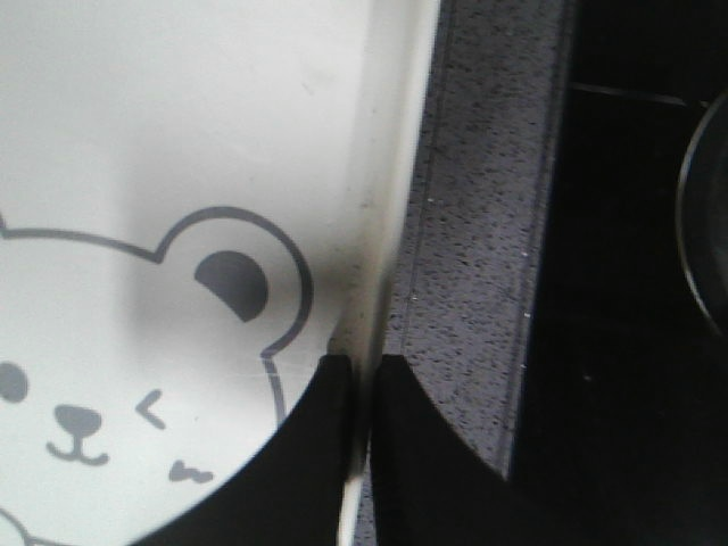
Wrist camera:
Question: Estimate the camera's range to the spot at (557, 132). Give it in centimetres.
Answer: 28.4 centimetres

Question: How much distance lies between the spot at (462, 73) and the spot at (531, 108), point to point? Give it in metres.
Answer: 0.039 metres

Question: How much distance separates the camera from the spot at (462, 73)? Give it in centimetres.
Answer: 28.8 centimetres

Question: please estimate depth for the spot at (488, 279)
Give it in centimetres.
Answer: 28.3 centimetres

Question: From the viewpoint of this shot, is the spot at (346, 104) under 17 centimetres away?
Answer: Yes

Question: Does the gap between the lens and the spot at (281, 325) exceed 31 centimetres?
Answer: No

